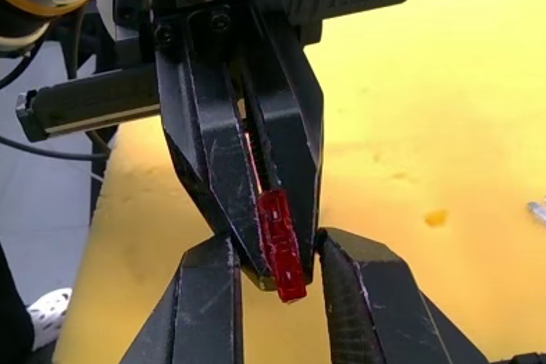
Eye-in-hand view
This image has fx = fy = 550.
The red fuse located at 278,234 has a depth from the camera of 9.3 cm.
